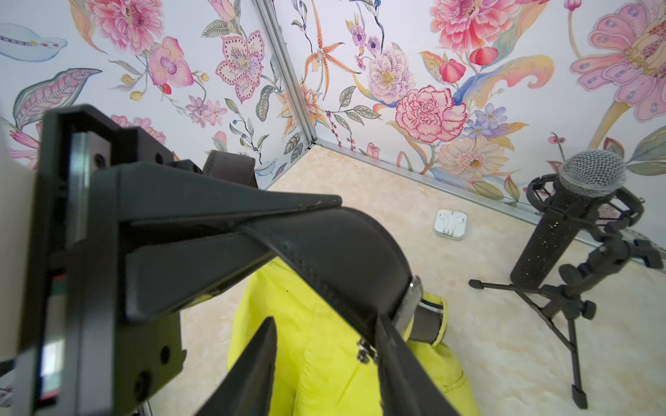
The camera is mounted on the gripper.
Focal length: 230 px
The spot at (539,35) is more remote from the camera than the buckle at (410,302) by 21.8 centimeters.
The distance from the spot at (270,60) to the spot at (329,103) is 21.2 centimeters.
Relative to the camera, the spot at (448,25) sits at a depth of 37.8 centimeters.
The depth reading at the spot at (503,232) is 45.9 centimeters.
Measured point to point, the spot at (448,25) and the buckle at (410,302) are 44.5 centimeters apart.
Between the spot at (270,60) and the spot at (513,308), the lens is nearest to the spot at (513,308).
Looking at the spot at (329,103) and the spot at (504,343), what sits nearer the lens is the spot at (504,343).
